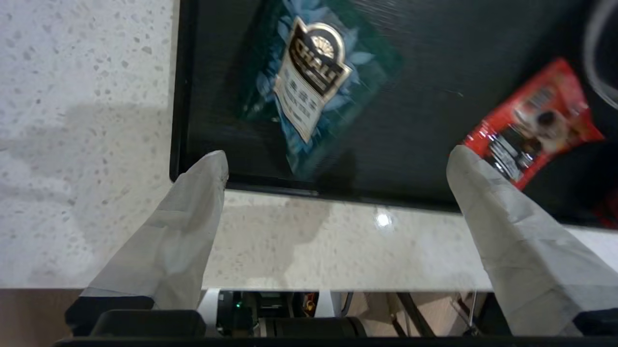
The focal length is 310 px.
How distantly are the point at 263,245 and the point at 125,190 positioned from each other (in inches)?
3.42

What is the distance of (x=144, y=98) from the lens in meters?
0.160

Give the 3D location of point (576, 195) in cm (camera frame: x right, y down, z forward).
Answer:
(19.7, 1.1, 22.9)

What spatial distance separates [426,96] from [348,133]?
51 millimetres

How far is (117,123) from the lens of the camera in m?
0.162

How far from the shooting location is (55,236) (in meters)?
0.178

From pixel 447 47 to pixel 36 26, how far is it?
201 mm

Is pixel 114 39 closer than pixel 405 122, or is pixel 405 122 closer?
pixel 114 39

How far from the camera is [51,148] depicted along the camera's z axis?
0.161 metres

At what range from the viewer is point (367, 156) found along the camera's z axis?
191mm

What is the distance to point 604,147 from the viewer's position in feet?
0.708

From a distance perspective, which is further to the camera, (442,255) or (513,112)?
(442,255)

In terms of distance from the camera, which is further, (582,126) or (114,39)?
(582,126)

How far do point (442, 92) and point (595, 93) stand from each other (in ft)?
0.304

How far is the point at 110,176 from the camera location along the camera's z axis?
0.562 ft

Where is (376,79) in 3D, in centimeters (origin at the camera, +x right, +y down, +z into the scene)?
(3.8, -5.4, 17.1)

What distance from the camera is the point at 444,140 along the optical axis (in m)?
0.197

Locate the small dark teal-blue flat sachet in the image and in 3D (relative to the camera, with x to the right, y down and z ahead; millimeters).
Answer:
[314, 82], at (4, -49, 158)
